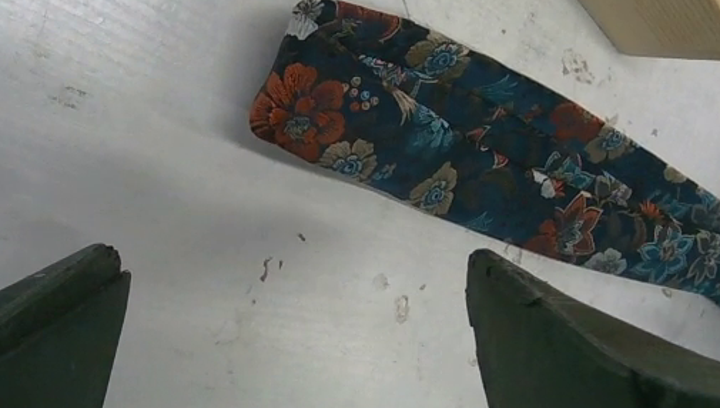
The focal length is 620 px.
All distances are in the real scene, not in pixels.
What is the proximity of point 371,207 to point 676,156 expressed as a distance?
0.178 meters

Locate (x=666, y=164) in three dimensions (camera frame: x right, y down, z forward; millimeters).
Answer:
(141, -18, 295)

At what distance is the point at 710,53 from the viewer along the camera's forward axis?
23.8cm

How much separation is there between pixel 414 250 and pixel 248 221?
70mm

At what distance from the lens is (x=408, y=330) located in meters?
0.248

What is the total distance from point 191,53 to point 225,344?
96 mm

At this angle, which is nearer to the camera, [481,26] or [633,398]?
[633,398]

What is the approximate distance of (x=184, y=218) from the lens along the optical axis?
0.614 feet

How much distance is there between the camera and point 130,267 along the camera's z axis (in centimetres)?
18.2

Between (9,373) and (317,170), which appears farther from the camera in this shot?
(317,170)

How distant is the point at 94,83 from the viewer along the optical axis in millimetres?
164

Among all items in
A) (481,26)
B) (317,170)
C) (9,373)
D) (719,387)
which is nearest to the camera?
(719,387)

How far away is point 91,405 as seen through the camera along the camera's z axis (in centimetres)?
12.4

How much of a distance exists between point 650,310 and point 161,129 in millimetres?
274

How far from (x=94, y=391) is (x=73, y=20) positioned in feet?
0.313

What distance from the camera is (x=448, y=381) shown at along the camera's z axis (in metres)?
0.267

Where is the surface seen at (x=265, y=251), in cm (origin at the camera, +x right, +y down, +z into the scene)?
(-3.2, 1.6, 20.5)

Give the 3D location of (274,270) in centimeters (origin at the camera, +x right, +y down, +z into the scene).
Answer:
(-2.9, 2.2, 20.9)

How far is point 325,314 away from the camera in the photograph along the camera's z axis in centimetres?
22.5

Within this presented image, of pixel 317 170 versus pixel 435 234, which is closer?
pixel 317 170

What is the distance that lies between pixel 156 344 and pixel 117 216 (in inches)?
1.76

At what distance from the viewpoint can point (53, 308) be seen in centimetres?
10.6

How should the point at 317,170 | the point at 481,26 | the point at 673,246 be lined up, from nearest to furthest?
the point at 317,170
the point at 481,26
the point at 673,246
